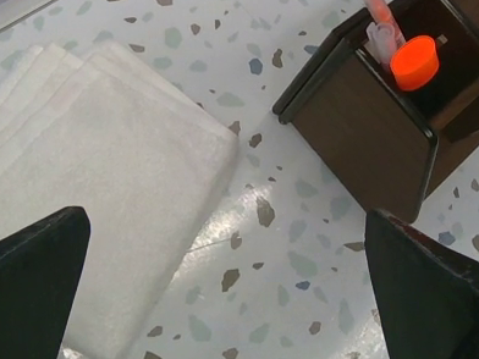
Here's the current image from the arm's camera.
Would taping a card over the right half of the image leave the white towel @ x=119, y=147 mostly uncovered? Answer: yes
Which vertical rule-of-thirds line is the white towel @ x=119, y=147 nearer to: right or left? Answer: left
